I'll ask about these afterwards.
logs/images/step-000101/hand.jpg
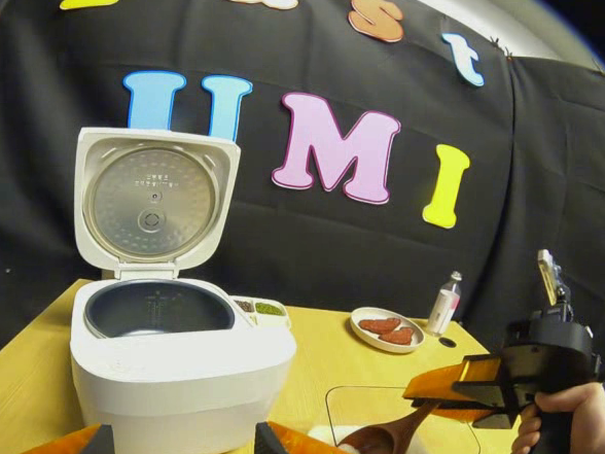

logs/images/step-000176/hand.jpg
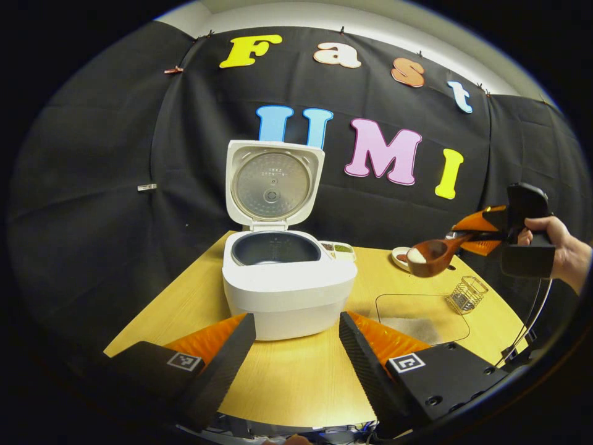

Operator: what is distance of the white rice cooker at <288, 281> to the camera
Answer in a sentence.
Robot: The z-distance from the camera to the white rice cooker at <288, 281> is 28.2cm.
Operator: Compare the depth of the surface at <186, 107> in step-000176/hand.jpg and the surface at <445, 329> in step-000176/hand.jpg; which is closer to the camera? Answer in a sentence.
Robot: Between the surface at <186, 107> in step-000176/hand.jpg and the surface at <445, 329> in step-000176/hand.jpg, the one that comes first in depth is the surface at <445, 329> in step-000176/hand.jpg.
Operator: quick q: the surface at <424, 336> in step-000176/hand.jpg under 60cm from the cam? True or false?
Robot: True
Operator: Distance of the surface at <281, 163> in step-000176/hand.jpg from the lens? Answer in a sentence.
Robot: In camera coordinates, the surface at <281, 163> in step-000176/hand.jpg has a depth of 46.3cm.
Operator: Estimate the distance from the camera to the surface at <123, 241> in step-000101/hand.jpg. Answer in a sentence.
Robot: The distance from the camera to the surface at <123, 241> in step-000101/hand.jpg is 44.9cm.
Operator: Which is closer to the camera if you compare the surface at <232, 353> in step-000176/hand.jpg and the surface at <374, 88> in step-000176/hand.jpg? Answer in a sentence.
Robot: Depth-wise, of the surface at <232, 353> in step-000176/hand.jpg and the surface at <374, 88> in step-000176/hand.jpg, the nearer is the surface at <232, 353> in step-000176/hand.jpg.
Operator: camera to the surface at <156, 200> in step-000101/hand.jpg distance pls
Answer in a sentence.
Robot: The surface at <156, 200> in step-000101/hand.jpg appears at a camera distance of 45.7cm.
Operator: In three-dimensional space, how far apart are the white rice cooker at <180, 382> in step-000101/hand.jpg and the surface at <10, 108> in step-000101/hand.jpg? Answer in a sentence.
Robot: distance from the white rice cooker at <180, 382> in step-000101/hand.jpg to the surface at <10, 108> in step-000101/hand.jpg is roughly 92.3cm
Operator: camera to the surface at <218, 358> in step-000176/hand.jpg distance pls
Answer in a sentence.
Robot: In camera coordinates, the surface at <218, 358> in step-000176/hand.jpg has a depth of 7.5cm.
